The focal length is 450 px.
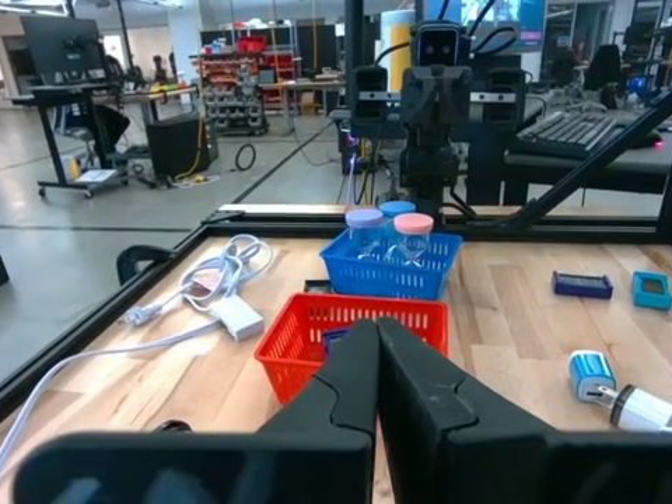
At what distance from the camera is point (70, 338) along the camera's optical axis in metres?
0.475

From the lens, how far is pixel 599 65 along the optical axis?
12.598 ft

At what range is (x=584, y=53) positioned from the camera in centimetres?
385.4

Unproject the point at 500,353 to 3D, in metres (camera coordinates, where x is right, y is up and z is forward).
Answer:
(0.162, -0.100, 0.446)

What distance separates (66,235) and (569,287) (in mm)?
3531

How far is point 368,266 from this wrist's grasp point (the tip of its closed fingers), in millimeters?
421

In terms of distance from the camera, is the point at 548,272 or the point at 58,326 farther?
the point at 58,326

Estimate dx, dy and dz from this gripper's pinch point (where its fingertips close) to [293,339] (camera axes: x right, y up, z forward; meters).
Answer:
(-0.051, -0.064, 0.325)

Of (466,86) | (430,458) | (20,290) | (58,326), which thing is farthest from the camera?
(20,290)

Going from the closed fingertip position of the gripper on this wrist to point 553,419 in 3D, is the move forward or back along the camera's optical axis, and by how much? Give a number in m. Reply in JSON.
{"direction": "forward", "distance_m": 0.253}

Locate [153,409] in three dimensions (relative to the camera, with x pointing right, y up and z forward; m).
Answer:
(-0.160, -0.138, 0.393)

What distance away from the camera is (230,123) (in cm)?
514.4

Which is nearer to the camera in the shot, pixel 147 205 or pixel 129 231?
pixel 129 231

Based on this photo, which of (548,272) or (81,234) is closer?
(548,272)

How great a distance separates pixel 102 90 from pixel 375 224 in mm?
4134

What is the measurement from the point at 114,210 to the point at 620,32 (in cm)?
447.7

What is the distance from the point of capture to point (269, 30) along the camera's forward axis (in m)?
4.695

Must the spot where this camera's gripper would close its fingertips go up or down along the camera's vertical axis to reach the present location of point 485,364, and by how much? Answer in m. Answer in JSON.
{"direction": "down", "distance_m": 0.087}

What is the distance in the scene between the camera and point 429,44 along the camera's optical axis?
51.4cm

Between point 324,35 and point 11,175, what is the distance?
11.925 ft

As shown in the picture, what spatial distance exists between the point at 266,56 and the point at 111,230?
101.84 inches

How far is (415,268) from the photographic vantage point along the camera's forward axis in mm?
506

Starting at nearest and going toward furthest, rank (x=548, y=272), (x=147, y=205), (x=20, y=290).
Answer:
(x=548, y=272)
(x=20, y=290)
(x=147, y=205)

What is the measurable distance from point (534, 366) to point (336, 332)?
0.189m

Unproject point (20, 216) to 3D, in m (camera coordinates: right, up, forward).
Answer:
(-2.598, 0.293, 3.690)

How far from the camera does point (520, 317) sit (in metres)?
0.503

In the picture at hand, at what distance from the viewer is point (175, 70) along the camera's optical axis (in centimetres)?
481.8
